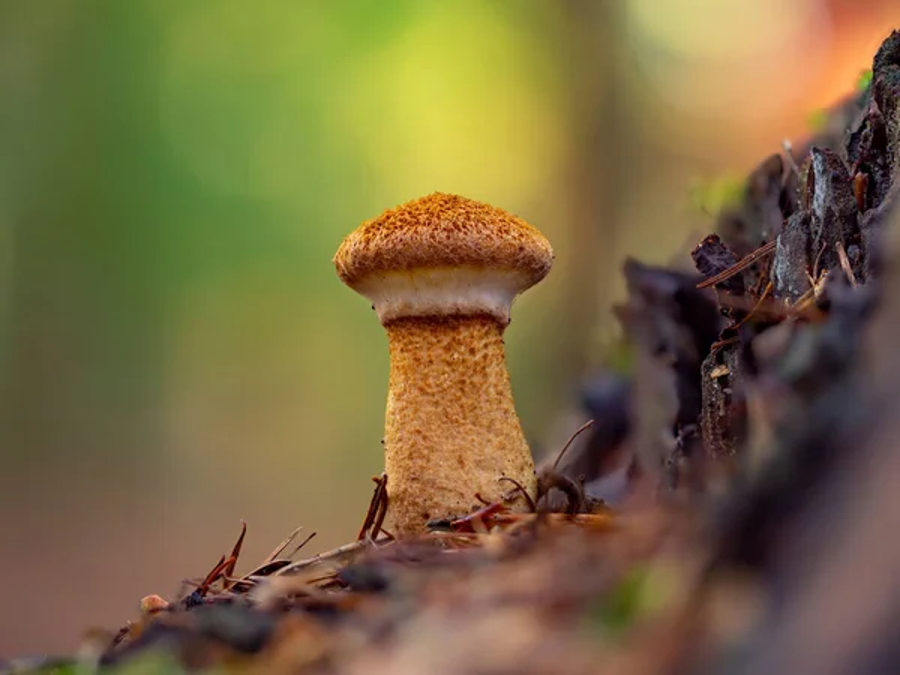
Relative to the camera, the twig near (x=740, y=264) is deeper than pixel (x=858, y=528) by 9.5 centimetres.
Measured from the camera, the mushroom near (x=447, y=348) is 21.8 centimetres away.
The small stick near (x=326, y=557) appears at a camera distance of 19.8 centimetres.
